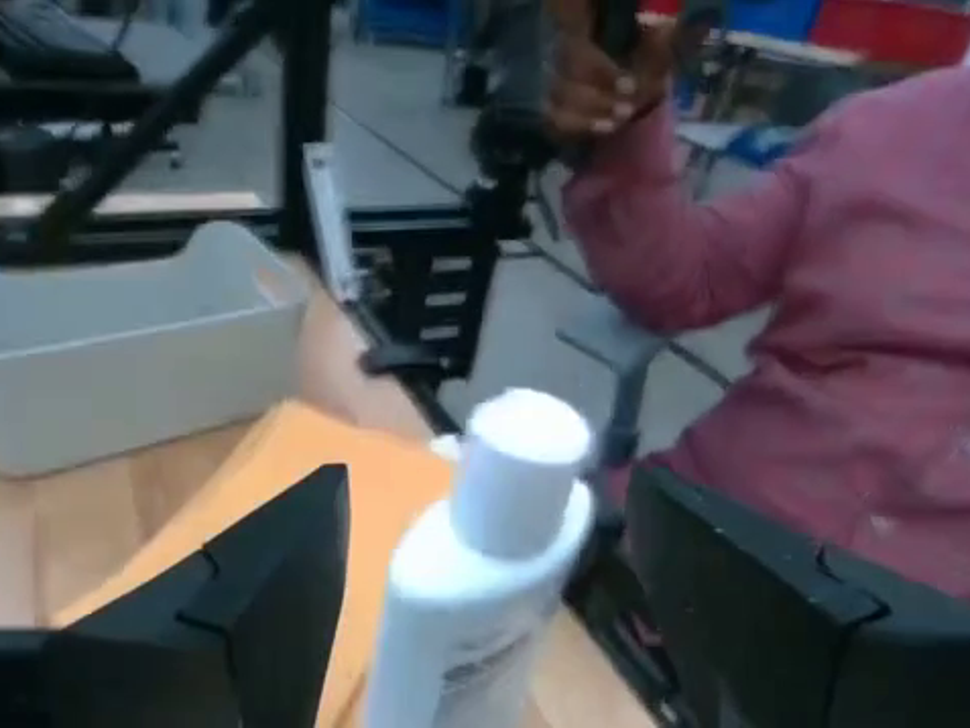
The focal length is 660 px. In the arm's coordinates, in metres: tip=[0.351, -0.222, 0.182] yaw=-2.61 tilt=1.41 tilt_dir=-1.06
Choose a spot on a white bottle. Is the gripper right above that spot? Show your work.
White bottle: pixel (491, 546)
Going straight down, the gripper lands at: (446, 630)
Error right in the picture: about 0.007 m
Error up in the picture: about 0.011 m
Picture right, in the arm's axes = (cos(yaw), sin(yaw)) = (cos(-2.61), sin(-2.61)) = (-0.862, -0.507)
Picture up, in the arm's axes = (-sin(yaw), cos(yaw)) = (0.507, -0.862)
Move = error right * picture right + error up * picture up = 0.007 * (-0.862, -0.507) + 0.011 * (0.507, -0.862) = (0.000, -0.013) m
Target = tip + move = (0.351, -0.222) + (0.000, -0.013) = (0.351, -0.235) m
Distance to move = sqrt(0.000^2 + (-0.013)^2) = 0.013 m
Lined up (within 0.02 m)? 0.013 < 0.02, so yes
